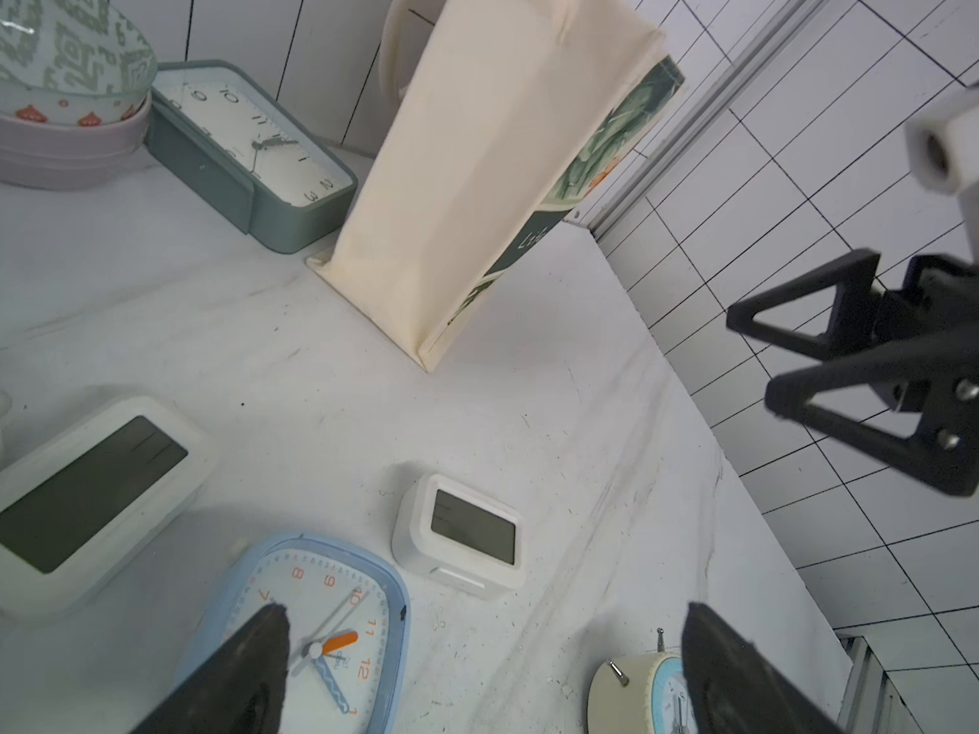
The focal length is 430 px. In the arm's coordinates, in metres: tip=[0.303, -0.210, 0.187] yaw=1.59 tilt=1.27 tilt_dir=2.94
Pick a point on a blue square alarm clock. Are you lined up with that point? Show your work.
Blue square alarm clock: at (317, 651)
Going straight down, the gripper lands at: (268, 712)
Error right in the picture ≈ 0.006 m
Error up in the picture ≈ 0.019 m
Picture right, in the arm's axes = (cos(yaw), sin(yaw)) = (cos(1.59), sin(1.59)) = (-0.019, 1.000)
Picture up, in the arm's axes = (-sin(yaw), cos(yaw)) = (-1.000, -0.019)
Move = error right * picture right + error up * picture up = 0.006 * (-0.019, 1.000) + 0.019 * (-1.000, -0.019) = (-0.019, 0.006) m
Goal = tip + move = (0.303, -0.210) + (-0.019, 0.006) = (0.284, -0.204) m
Length of the move = sqrt((-0.019)^2 + 0.006^2) = 0.01992 m
Lined up (within 0.02 m)? 0.01992 < 0.02, so yes
